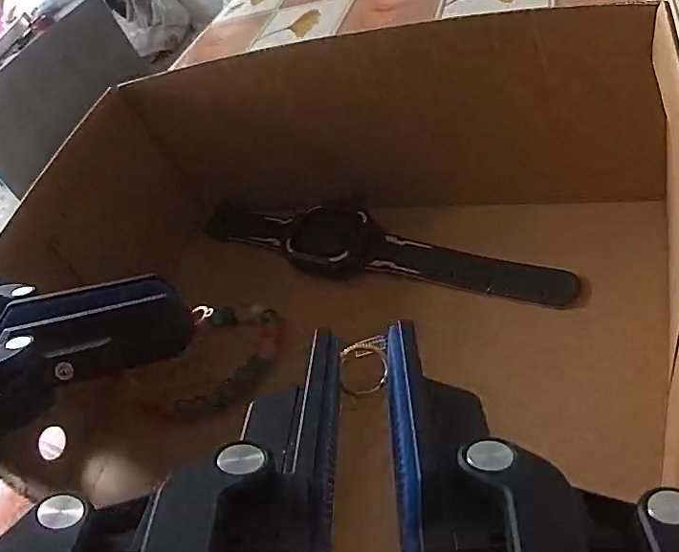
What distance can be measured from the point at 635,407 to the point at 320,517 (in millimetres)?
183

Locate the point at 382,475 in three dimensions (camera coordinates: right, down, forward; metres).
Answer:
(0.017, 0.086, 0.242)

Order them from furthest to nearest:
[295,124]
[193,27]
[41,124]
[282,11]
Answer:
[193,27], [41,124], [282,11], [295,124]

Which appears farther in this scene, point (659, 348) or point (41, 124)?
point (41, 124)

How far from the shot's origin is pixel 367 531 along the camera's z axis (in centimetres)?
22.9

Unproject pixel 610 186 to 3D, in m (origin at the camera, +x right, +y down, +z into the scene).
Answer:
(0.131, -0.041, 0.260)

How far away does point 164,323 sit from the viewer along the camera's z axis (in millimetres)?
157

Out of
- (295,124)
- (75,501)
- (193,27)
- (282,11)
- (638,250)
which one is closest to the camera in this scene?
(75,501)

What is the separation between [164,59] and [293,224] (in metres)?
1.774

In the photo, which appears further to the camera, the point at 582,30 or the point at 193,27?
the point at 193,27

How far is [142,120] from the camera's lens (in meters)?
0.334

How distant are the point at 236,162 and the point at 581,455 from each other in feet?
0.796

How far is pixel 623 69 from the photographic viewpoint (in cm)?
20.6

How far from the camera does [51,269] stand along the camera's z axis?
28.9cm

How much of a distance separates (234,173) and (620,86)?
224 millimetres

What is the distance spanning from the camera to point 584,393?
0.227m

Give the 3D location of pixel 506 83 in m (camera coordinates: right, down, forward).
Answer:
(0.071, -0.081, 0.235)

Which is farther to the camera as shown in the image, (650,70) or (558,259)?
(558,259)

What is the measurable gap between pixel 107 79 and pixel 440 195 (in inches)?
60.36

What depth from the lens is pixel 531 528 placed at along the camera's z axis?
6.9 cm

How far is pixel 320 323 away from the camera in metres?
0.302

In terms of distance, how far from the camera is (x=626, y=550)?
67 mm

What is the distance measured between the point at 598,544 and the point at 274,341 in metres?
0.247
